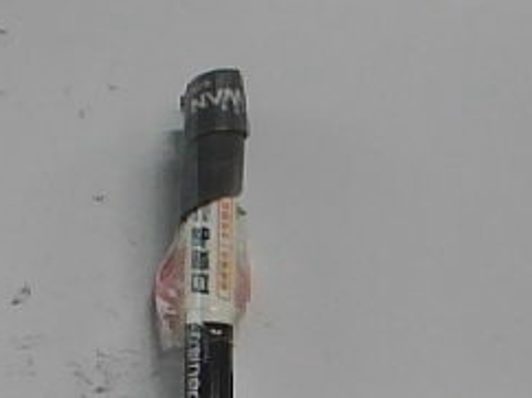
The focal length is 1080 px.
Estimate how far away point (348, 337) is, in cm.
34.3
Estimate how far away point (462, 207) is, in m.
0.350
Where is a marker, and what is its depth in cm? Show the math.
Position in the image: (216, 106)
Edge pixels: (183, 277), (247, 277)
Size in pixels = 247 − 183 = 64 px
Physical size ≈ 2.0 cm
Distance = focal length × physical size ÷ size in pixels = 1080 × 2.0 ÷ 64 = 33.8 cm
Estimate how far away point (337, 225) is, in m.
0.350
